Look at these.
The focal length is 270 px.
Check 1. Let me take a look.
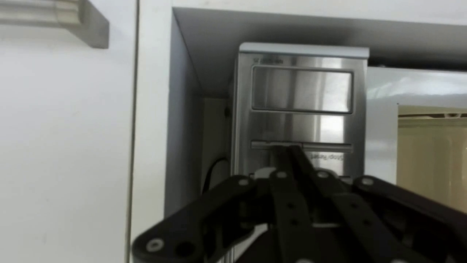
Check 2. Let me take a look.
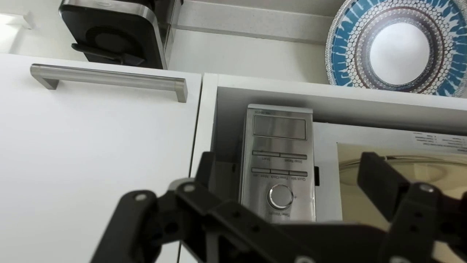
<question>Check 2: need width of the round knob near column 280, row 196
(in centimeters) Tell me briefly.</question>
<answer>Something like 2.9 cm.</answer>
